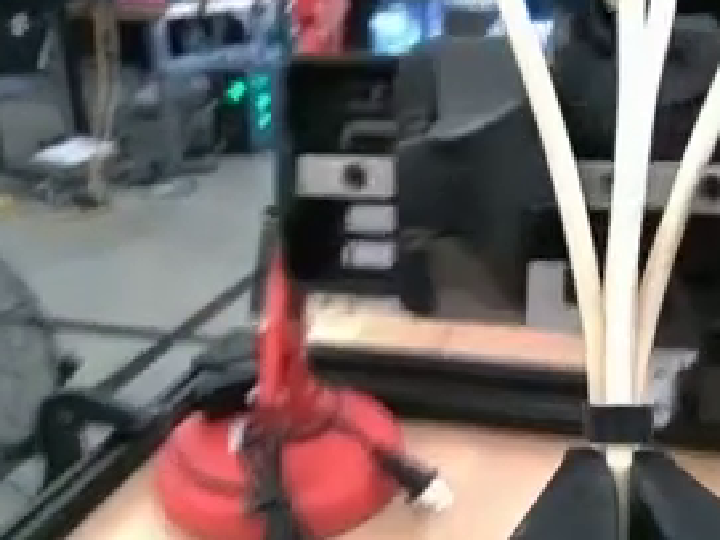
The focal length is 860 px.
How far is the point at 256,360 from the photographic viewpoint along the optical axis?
606 mm

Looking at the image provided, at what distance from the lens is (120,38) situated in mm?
4812

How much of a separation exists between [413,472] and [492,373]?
0.151m

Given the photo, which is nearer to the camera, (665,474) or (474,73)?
(665,474)

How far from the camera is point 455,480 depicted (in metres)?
0.531

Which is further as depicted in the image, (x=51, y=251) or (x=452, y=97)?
(x=51, y=251)

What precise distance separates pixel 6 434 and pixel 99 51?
3050 mm

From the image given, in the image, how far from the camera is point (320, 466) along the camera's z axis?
50.5cm

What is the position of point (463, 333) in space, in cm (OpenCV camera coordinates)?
(8.8, 5.4, 71.7)

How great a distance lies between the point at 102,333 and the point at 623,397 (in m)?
3.011

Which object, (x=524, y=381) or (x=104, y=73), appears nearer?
(x=524, y=381)

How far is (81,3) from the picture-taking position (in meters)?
4.613

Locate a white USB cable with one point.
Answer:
(625, 160)

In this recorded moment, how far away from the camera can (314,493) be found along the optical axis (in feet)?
1.592

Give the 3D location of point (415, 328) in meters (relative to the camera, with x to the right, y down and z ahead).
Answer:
(0.049, 0.050, 0.732)

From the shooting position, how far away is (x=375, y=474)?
0.506 metres

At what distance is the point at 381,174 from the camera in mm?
201

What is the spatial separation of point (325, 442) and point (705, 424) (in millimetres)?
248
